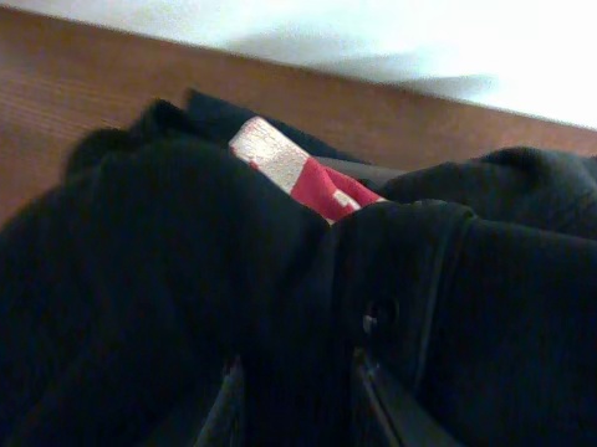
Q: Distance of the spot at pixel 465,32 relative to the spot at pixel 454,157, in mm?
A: Approximately 68 mm.
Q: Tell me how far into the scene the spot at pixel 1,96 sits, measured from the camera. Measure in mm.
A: It's roughly 249 mm from the lens.
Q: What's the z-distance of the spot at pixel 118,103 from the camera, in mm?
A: It's roughly 245 mm from the lens.
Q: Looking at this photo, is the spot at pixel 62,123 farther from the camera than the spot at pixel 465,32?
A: yes
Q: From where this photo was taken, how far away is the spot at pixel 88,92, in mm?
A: It's roughly 248 mm from the lens.
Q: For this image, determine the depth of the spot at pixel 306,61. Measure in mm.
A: Estimated at 240 mm.
